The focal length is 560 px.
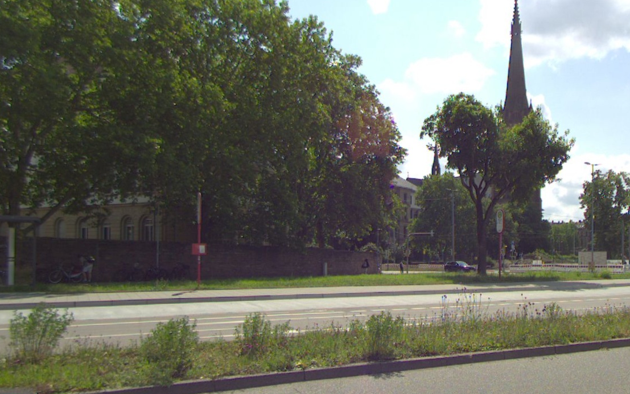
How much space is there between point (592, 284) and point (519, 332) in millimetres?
19860

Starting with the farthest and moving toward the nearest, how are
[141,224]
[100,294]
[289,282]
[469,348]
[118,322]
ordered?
[141,224], [289,282], [100,294], [118,322], [469,348]

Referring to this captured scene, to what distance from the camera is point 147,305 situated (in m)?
17.1

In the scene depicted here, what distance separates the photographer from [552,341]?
7846 millimetres

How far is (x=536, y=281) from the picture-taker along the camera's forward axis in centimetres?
2489

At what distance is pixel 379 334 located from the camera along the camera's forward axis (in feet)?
22.8

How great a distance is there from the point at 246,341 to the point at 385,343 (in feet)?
5.71

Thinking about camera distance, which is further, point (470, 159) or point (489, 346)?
point (470, 159)

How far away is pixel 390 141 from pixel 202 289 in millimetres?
28870

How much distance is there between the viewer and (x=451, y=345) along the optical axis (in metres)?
7.47

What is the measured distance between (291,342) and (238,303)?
35.0 feet

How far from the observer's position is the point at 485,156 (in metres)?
33.8

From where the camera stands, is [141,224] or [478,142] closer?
[478,142]

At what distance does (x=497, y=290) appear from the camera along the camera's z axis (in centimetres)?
2240

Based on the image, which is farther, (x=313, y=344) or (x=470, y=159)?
(x=470, y=159)

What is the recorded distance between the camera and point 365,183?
152ft

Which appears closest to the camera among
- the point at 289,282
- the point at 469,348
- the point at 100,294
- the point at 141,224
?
the point at 469,348

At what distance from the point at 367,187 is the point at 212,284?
104 feet

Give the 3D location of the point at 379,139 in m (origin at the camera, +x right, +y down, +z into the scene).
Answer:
(5.49, -4.64, 47.28)

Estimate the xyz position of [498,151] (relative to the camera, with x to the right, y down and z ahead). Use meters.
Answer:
(10.88, -2.65, 32.44)

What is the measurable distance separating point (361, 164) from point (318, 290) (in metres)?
26.5

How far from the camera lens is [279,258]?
4389 cm

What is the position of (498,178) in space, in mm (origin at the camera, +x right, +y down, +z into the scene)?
(11003, -1124, 32723)
